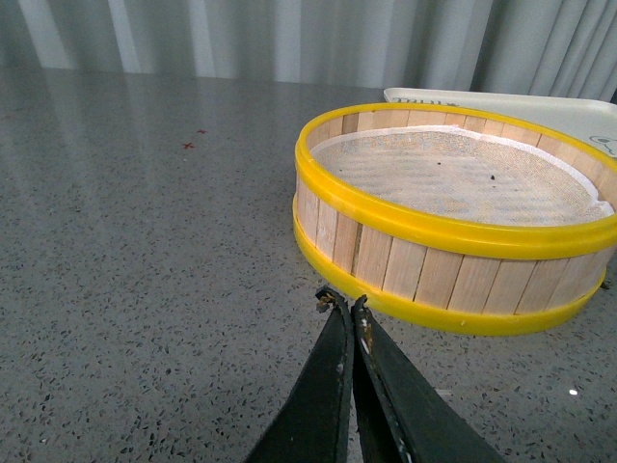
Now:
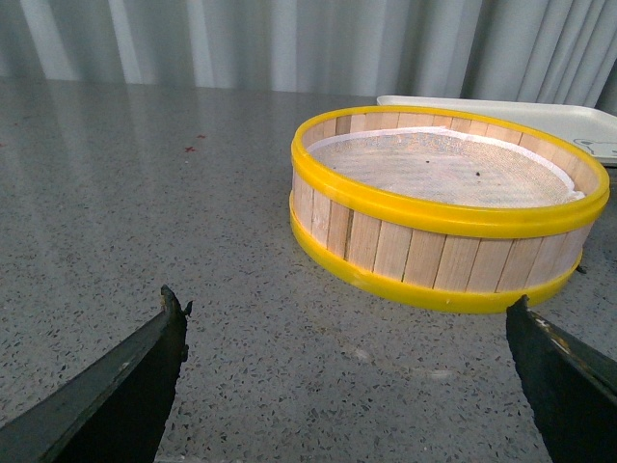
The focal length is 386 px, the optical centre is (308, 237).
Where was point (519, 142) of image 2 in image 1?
[537, 144]
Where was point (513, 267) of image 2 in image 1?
[535, 288]
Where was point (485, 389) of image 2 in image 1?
[504, 425]
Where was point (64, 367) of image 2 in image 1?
[47, 398]
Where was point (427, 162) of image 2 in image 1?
[439, 164]
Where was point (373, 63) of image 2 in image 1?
[380, 53]
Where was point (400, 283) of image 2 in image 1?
[411, 302]
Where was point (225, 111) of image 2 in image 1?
[226, 103]
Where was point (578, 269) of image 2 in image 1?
[602, 285]
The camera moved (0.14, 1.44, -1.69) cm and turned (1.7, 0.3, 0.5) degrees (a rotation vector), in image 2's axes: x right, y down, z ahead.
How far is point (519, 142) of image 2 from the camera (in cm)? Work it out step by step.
Same point in image 1: (537, 144)
Lens distortion: small
Without the rotation = (537, 144) rotated by (-1.7, -0.3, -0.5) degrees = (532, 154)
Parallax in x = 532 - 519 = 13 px
Pixels from centre = 532 - 308 = 224 px
Depth = (focal length · move right - pixels from centre · move ahead) / parallax = (386 · 0.14 - 224 · (-1.69)) / 13 = (54.04 - (-378.56)) / 13 = 432.6 / 13 = 33.3 cm
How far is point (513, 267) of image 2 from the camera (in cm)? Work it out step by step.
Same point in image 1: (535, 288)
Lens distortion: small
Without the rotation = (535, 288) rotated by (-1.7, -0.3, -0.5) degrees = (534, 298)
Parallax in y = 298 - 267 = 31 px
Pixels from centre = 298 - 237 = 61 px
Depth = (focal length · move down - pixels from centre · move ahead) / parallax = (386 · 1.44 - 61 · (-1.69)) / 31 = (555.84 - (-103.09)) / 31 = 658.93 / 31 = 21.3 cm
